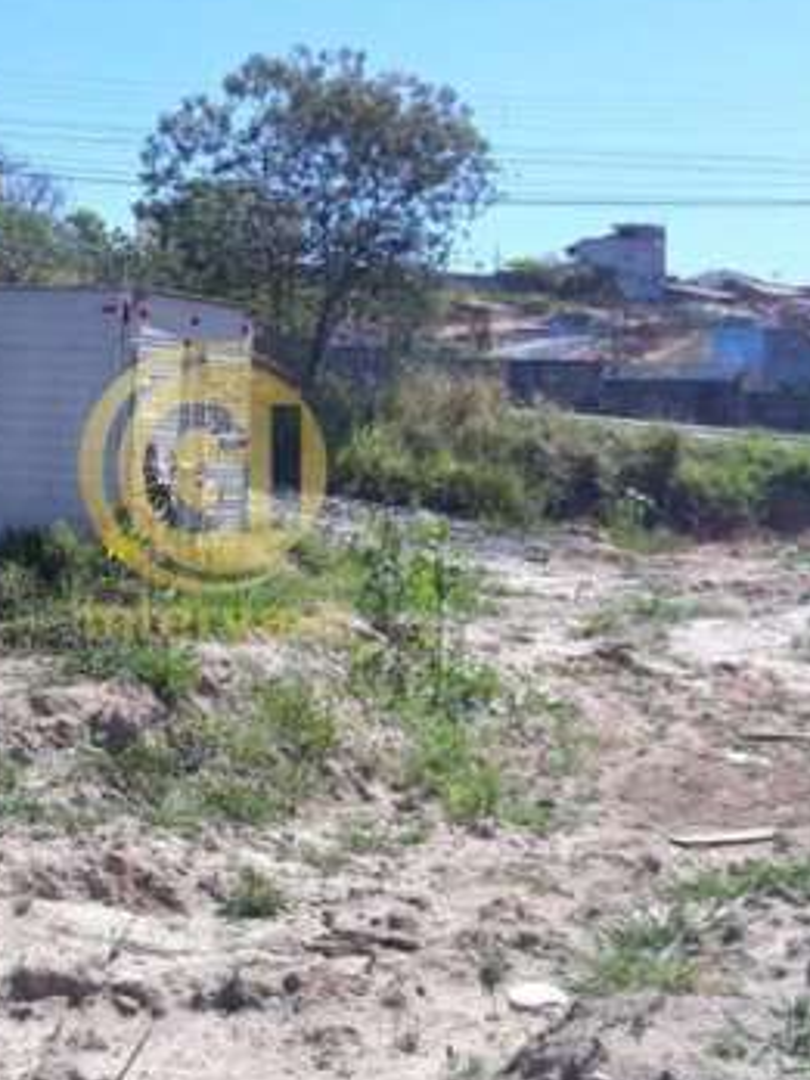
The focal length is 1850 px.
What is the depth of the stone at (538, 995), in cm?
677.3
